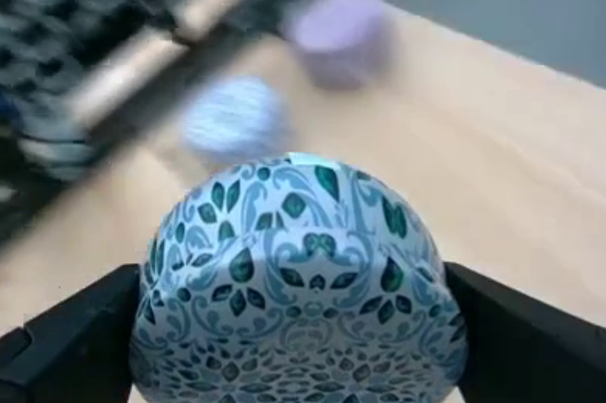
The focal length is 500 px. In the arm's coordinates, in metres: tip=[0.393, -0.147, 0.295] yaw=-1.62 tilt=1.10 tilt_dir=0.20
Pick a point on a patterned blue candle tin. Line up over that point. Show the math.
Patterned blue candle tin: pixel (293, 293)
Spot straight below the gripper: (285, 282)
Gap right in the picture ≈ 0.011 m
Gap up in the picture ≈ -0.018 m
Picture right, in the arm's axes = (cos(yaw), sin(yaw)) = (cos(-1.62), sin(-1.62)) = (-0.049, -0.999)
Picture up, in the arm's axes = (-sin(yaw), cos(yaw)) = (0.999, -0.049)
Move = gap right · picture right + gap up · picture up = 0.011 · (-0.049, -0.999) + (-0.018) · (0.999, -0.049) = (-0.019, -0.010) m
New position = tip + move = (0.393, -0.147) + (-0.019, -0.010) = (0.374, -0.157) m
Distance to move = √((-0.019)² + (-0.010)²) = 0.021 m
Lined up before the move (within 0.02 m)? 0.021 ≥ 0.02, so no
